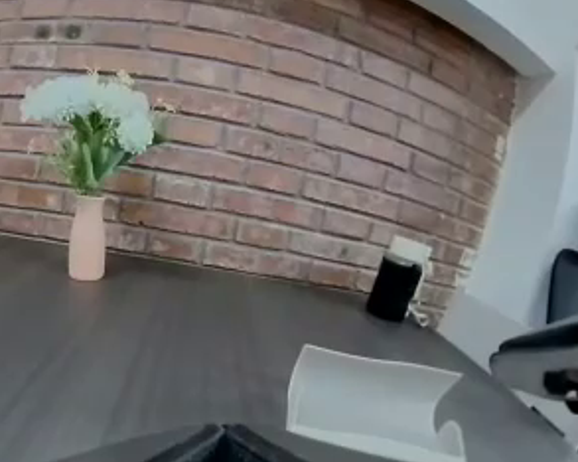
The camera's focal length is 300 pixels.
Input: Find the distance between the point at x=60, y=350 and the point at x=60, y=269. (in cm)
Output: About 23.4 cm, straight-line.
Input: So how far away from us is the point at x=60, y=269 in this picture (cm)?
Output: Approximately 38.6 cm.
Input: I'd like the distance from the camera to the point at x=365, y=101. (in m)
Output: 0.641 m, roughly.
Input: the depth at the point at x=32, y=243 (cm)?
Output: The point at x=32, y=243 sits about 45.8 cm away.
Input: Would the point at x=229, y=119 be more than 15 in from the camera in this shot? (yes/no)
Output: Yes
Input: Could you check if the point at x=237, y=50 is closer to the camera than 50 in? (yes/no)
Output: Yes
